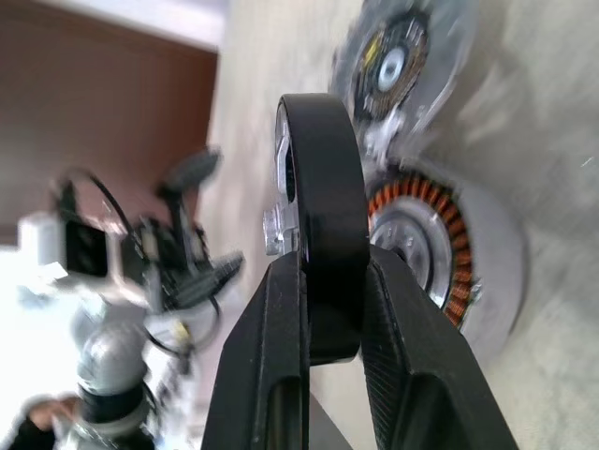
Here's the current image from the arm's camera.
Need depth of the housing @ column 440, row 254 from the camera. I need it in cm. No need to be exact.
14cm
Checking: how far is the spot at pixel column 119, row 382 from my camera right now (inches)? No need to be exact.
14in
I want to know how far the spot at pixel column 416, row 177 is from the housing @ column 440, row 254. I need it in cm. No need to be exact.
4cm
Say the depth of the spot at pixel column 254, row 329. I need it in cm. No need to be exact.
7cm
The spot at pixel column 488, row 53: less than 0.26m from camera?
Yes
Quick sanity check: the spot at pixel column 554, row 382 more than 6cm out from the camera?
Yes
